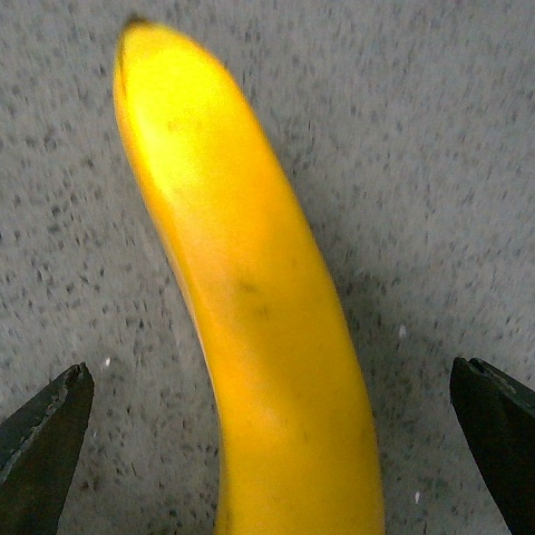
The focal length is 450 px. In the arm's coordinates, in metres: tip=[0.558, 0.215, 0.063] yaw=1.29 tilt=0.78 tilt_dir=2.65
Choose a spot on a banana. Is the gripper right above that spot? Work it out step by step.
Banana: pixel (244, 312)
Spot straight below the gripper: (257, 372)
Offset right in the image ≈ -0.007 m
Offset up in the image ≈ 0.010 m
Image right, in the arm's axes = (cos(yaw), sin(yaw)) = (cos(1.29), sin(1.29)) = (0.277, 0.961)
Image up, in the arm's axes = (-sin(yaw), cos(yaw)) = (-0.961, 0.277)
Move = offset right × image right + offset up × image up = -0.007 × (0.277, 0.961) + 0.010 × (-0.961, 0.277) = (-0.012, -0.004) m
Goal = tip + move = (0.558, 0.215) + (-0.012, -0.004) = (0.546, 0.211) m
Distance to move = √((-0.012)² + (-0.004)²) = 0.013 m
Lined up (within 0.02 m)? 0.013 < 0.02, so yes
